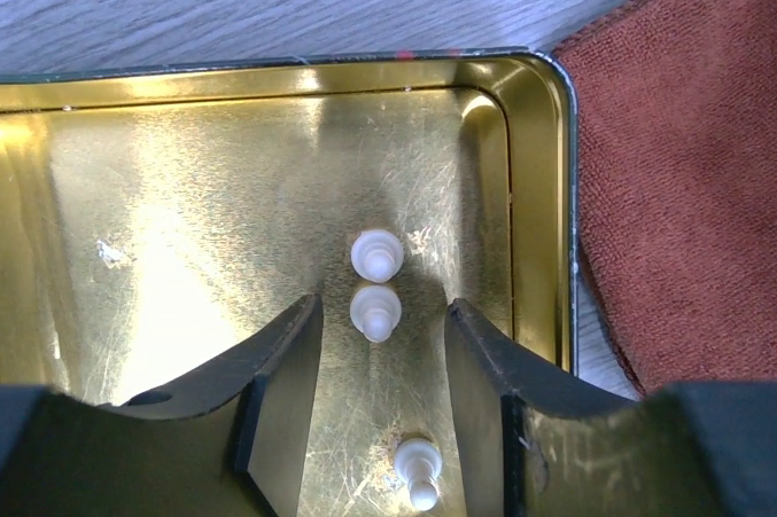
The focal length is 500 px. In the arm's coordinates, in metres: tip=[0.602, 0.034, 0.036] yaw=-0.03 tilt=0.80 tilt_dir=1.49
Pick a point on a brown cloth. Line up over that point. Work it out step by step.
Brown cloth: at (729, 70)
Spot straight below the gripper: (379, 306)
Gap right in the image ≈ 0.100 m
Gap up in the image ≈ 0.070 m
Image right, in the arm's axes = (cos(yaw), sin(yaw)) = (cos(-0.03), sin(-0.03)) = (1.000, -0.030)
Image up, in the arm's axes = (-sin(yaw), cos(yaw)) = (0.030, 1.000)
Move = gap right × image right + gap up × image up = 0.100 × (1.000, -0.030) + 0.070 × (0.030, 1.000) = (0.102, 0.067) m
New position = tip + move = (0.602, 0.034) + (0.102, 0.067) = (0.704, 0.101) m
Length of the move = √(0.102² + 0.067²) = 0.122 m
Already lined up (within 0.02 m)? 0.122 ≥ 0.02, so no
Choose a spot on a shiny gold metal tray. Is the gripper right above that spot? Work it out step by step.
Shiny gold metal tray: at (140, 202)
Spot straight below the gripper: (379, 306)
Gap right in the image ≈ -0.072 m
Gap up in the image ≈ 0.033 m
Image right, in the arm's axes = (cos(yaw), sin(yaw)) = (cos(-0.03), sin(-0.03)) = (1.000, -0.030)
Image up, in the arm's axes = (-sin(yaw), cos(yaw)) = (0.030, 1.000)
Move = gap right × image right + gap up × image up = -0.072 × (1.000, -0.030) + 0.033 × (0.030, 1.000) = (-0.071, 0.035) m
New position = tip + move = (0.602, 0.034) + (-0.071, 0.035) = (0.531, 0.069) m
Length of the move = √((-0.071)² + 0.035²) = 0.079 m
Lined up (within 0.02 m)? 0.079 ≥ 0.02, so no
